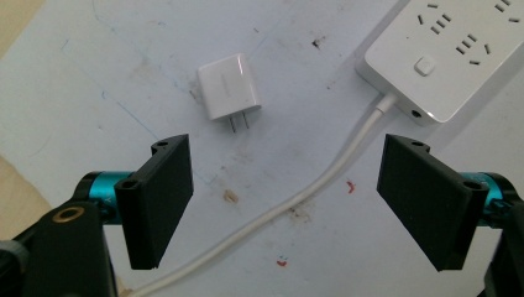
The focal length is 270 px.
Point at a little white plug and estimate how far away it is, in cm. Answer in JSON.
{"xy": [228, 88], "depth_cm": 22.8}
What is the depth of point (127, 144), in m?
0.265
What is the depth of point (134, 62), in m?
0.265
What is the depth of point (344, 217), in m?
0.244
